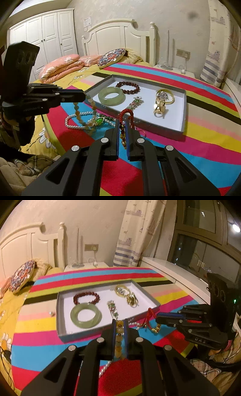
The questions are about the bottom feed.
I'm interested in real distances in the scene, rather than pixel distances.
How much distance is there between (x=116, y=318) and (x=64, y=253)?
1.101 meters

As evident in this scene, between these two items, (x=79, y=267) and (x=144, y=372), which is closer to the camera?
(x=144, y=372)

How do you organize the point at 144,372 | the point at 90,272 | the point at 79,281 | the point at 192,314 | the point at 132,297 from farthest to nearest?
the point at 90,272, the point at 79,281, the point at 132,297, the point at 192,314, the point at 144,372

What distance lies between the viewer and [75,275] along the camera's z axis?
427mm

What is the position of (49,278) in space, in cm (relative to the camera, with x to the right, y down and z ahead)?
(-37.3, -10.8, 38.0)

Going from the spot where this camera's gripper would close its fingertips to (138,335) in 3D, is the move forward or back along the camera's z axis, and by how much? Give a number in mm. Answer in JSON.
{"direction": "back", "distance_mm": 39}

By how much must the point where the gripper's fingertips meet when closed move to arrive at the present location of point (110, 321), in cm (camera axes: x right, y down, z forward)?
(-2.6, 2.3, 10.5)

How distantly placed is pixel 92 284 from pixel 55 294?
0.161m

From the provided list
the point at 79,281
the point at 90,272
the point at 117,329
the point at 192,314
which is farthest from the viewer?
the point at 90,272

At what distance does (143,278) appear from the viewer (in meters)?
0.505

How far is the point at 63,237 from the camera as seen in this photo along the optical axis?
719mm

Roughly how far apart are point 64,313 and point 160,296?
1.213 ft

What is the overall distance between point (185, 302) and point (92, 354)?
453 mm

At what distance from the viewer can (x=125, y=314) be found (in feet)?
0.860

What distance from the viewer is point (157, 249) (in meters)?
0.808

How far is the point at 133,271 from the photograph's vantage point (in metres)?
0.572

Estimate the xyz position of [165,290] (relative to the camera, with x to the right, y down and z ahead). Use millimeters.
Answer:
(226, -42, 425)

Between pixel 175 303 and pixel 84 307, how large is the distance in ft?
1.155

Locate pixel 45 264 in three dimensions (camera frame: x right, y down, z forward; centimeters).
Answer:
(-82.4, -37.8, 72.3)

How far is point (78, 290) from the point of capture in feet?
0.962

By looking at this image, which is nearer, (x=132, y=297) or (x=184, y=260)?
(x=132, y=297)

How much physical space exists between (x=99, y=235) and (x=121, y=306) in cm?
107.2

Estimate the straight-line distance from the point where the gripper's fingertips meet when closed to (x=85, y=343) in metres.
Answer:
0.110

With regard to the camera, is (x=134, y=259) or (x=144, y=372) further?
(x=134, y=259)

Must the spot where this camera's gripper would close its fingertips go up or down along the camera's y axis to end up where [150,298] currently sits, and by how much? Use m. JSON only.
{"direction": "up", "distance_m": 0.037}

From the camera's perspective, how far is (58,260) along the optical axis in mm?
858

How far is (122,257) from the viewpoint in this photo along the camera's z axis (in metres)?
0.906
